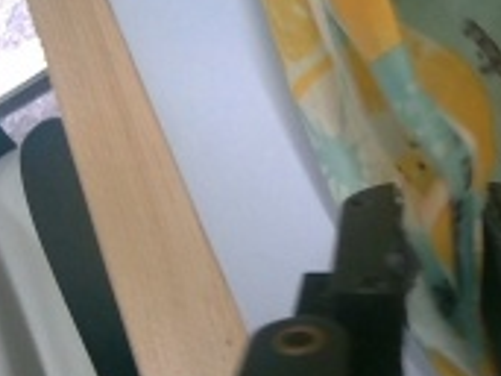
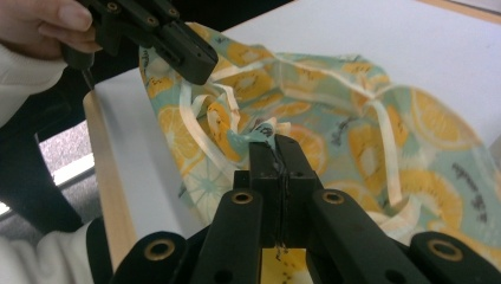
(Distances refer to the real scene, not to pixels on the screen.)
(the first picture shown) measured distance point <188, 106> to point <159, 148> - 1.8 centimetres.
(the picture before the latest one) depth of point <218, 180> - 16.7 centimetres.
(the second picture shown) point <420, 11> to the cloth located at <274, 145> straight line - 42.2 centimetres.
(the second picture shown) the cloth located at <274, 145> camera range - 10.3 centimetres.
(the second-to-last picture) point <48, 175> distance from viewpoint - 30.0 centimetres.
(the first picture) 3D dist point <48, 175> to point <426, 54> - 20.3 centimetres.
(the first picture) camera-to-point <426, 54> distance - 14.2 centimetres.
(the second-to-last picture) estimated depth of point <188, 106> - 18.0 centimetres.
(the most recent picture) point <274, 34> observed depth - 40.3 centimetres.
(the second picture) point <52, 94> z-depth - 37.6 centimetres.
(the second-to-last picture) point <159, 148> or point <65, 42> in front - Point <159, 148>.
